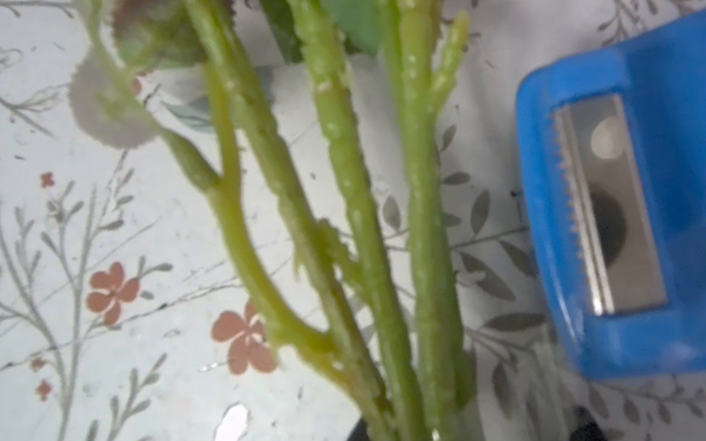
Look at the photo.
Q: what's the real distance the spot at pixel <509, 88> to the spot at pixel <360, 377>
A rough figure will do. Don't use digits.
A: Six centimetres
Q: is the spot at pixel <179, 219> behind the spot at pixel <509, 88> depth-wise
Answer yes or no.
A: Yes
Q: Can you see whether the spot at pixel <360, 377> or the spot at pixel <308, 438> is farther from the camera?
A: The spot at pixel <308, 438>
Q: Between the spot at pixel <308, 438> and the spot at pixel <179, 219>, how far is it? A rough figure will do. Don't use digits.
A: Five centimetres
